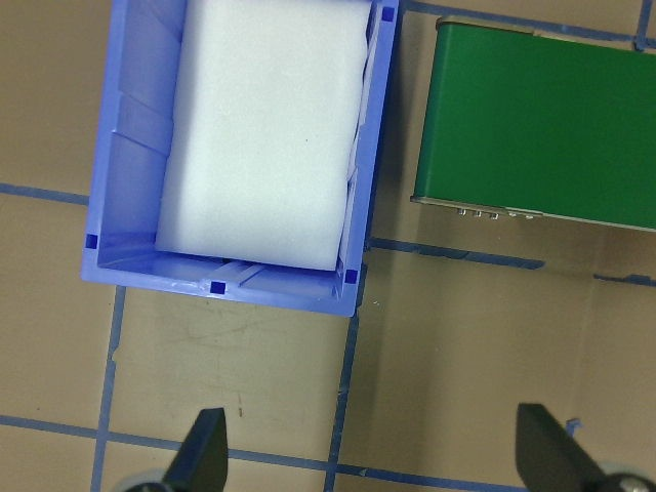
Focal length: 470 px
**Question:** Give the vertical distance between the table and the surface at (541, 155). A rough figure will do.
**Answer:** 3 inches.

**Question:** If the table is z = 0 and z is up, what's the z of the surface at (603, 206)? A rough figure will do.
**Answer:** 3 inches.

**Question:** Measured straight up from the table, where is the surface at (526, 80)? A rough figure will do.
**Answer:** 3 inches.

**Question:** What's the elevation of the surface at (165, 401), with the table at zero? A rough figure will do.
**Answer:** 0 inches.

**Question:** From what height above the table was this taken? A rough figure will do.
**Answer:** 19 inches.

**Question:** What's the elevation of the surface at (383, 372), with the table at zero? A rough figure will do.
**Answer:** 0 inches.

